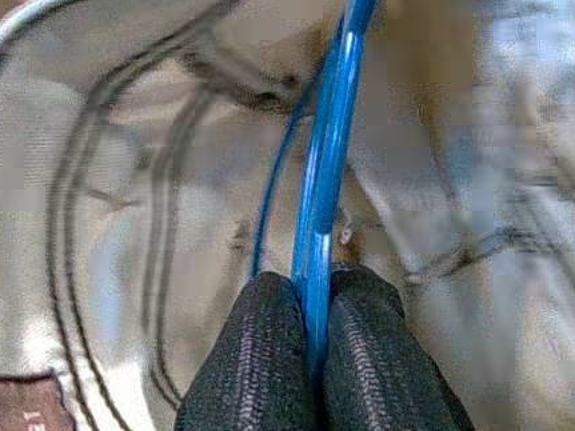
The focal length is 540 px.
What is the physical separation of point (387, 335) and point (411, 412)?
13 mm

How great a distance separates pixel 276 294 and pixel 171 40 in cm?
8.6

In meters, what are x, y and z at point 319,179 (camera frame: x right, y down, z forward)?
(0.005, -0.006, 0.089)

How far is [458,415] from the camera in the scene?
0.213ft

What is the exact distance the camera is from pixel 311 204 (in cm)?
8.9

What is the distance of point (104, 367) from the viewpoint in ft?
0.437

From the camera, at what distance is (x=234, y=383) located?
0.207 feet

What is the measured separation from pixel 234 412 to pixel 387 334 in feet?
0.078

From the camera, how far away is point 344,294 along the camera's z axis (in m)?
0.081

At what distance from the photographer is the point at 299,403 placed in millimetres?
62

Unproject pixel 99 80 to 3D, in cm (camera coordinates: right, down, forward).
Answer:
(-4.8, -3.5, 13.5)

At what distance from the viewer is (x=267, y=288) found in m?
0.079

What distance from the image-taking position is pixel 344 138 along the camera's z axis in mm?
92

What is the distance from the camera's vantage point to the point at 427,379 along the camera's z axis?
6.7 centimetres

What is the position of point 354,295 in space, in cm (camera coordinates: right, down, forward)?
(1.0, 1.2, 8.0)

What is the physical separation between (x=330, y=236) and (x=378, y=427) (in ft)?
0.109
